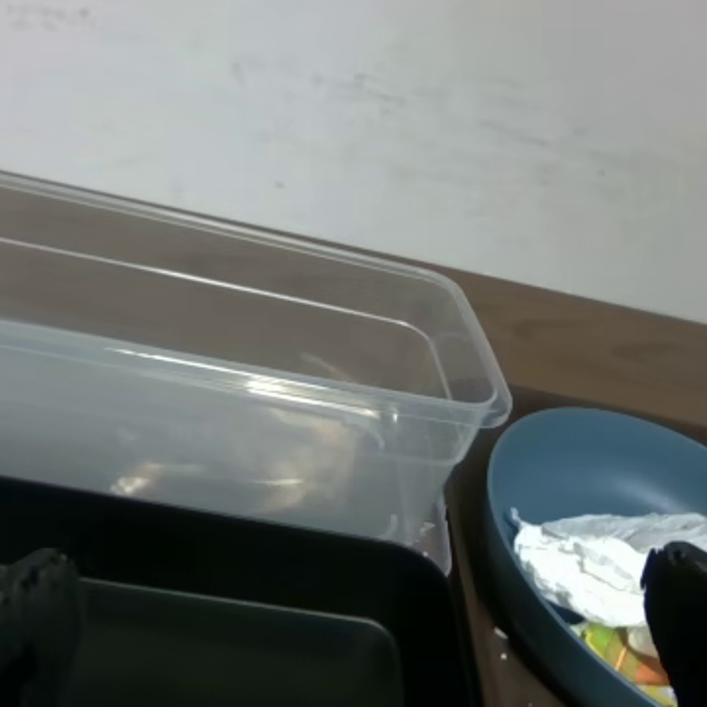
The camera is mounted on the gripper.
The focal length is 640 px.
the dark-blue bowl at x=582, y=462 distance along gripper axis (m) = 0.240
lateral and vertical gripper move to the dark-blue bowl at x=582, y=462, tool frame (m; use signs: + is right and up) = (0.132, -0.151)
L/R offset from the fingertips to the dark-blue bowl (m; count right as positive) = 0.132
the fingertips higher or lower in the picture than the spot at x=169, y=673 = higher
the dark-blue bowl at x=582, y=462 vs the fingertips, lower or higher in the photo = higher
